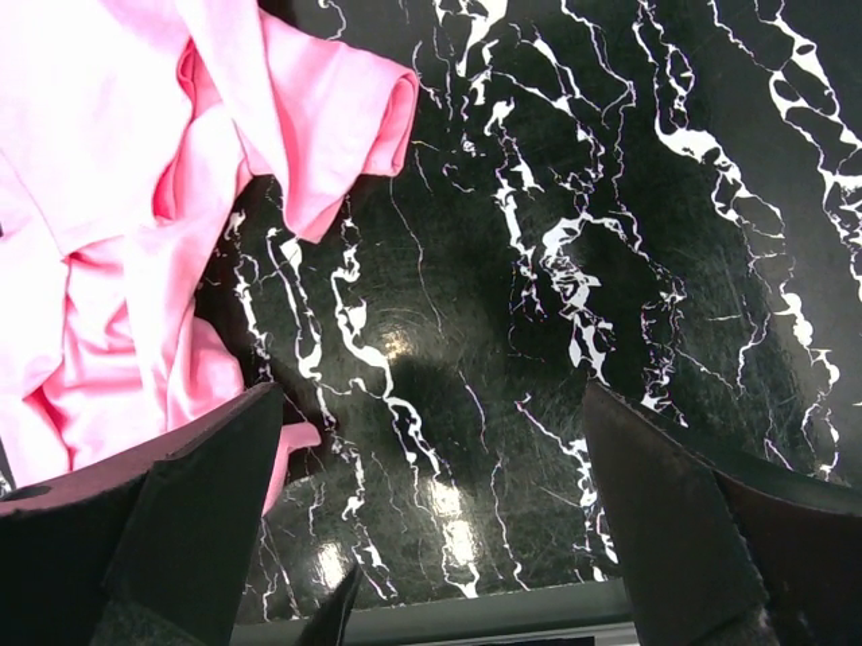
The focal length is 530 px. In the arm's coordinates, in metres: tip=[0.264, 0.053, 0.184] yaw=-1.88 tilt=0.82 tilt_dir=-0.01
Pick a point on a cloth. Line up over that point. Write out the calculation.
Cloth: pixel (144, 111)
Going straight down, the gripper lands at: (520, 333)
Offset right in the picture ~ -0.245 m
Offset up in the picture ~ 0.145 m
Picture right, in the arm's axes = (cos(yaw), sin(yaw)) = (cos(-1.88), sin(-1.88)) = (-0.304, -0.953)
Picture up, in the arm's axes = (-sin(yaw), cos(yaw)) = (0.953, -0.304)
Move = offset right * picture right + offset up * picture up = -0.245 * (-0.304, -0.953) + 0.145 * (0.953, -0.304) = (0.213, 0.189) m
New position = tip + move = (0.264, 0.053) + (0.213, 0.189) = (0.477, 0.242) m
Length of the move = sqrt(0.213**2 + 0.189**2) = 0.285 m
Lined up before the move (within 0.02 m)? 0.285 >= 0.02, so no
